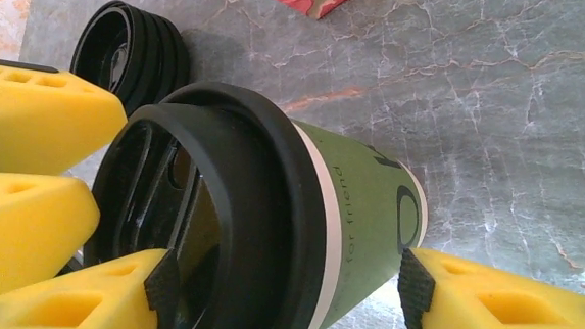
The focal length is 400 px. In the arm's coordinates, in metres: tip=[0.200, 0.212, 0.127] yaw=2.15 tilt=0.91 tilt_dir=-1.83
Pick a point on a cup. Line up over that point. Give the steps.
Cup: pixel (286, 217)
Going straight down, the gripper lands at: (299, 263)
Error right in the image ≈ -0.005 m
Error up in the image ≈ 0.011 m
Image right, in the arm's axes = (cos(yaw), sin(yaw)) = (cos(2.15), sin(2.15)) = (-0.547, 0.837)
Image up, in the arm's axes = (-sin(yaw), cos(yaw)) = (-0.837, -0.547)
Move = error right × image right + error up × image up = -0.005 × (-0.547, 0.837) + 0.011 × (-0.837, -0.547) = (-0.006, -0.010) m
Target = tip + move = (0.200, 0.212) + (-0.006, -0.010) = (0.194, 0.202) m
Distance to move = √((-0.006)² + (-0.010)²) = 0.012 m
Lined up before the move (within 0.02 m)? 0.012 < 0.02, so yes
